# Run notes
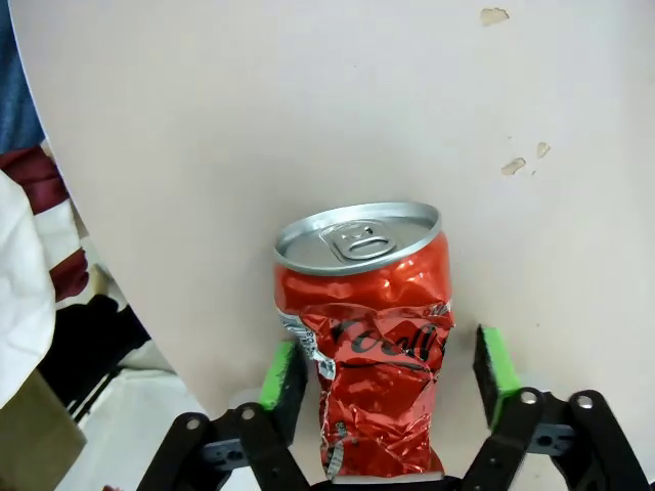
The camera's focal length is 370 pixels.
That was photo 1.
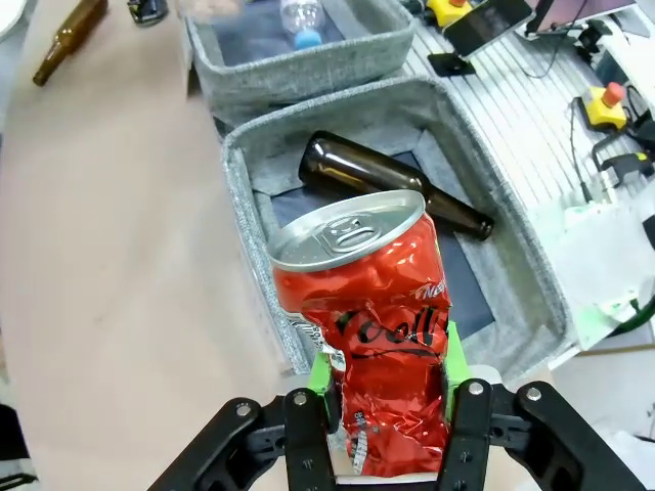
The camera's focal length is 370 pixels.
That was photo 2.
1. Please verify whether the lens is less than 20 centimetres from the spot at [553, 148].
No.
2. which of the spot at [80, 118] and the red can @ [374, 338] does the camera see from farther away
The spot at [80, 118].
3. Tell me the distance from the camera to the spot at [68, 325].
Roughly 33.3 centimetres.
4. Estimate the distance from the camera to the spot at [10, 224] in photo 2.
Roughly 36.3 centimetres.
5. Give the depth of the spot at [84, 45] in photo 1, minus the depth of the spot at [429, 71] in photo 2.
-48.0 centimetres.
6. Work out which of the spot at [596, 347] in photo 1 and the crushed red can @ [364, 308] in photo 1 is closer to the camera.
The crushed red can @ [364, 308] in photo 1.
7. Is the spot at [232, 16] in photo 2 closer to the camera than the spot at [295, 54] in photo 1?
No.
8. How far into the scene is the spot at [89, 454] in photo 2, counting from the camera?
Roughly 29.7 centimetres.
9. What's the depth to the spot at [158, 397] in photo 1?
Roughly 108.2 centimetres.
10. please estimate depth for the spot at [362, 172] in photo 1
Roughly 12.9 centimetres.
